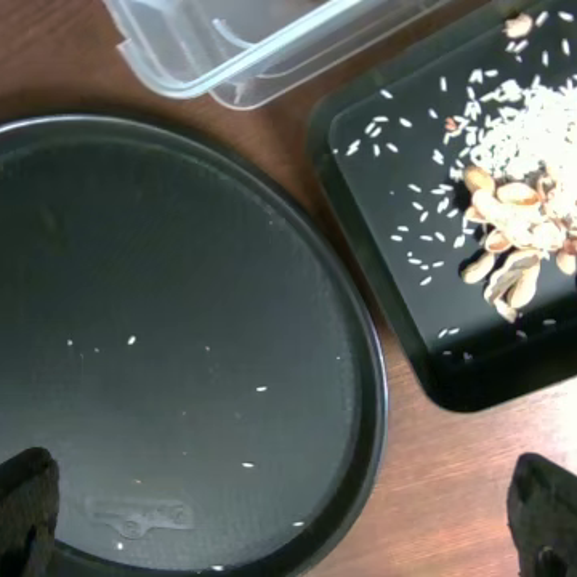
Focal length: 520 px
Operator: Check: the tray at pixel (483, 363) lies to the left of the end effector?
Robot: No
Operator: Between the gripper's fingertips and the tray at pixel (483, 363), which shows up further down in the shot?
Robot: The gripper's fingertips
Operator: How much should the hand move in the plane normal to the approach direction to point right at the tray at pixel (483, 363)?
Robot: Right by 121 millimeters and down by 100 millimeters
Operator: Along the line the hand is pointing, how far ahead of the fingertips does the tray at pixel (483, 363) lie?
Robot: About 195 millimeters
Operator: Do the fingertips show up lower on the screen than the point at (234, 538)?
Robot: No
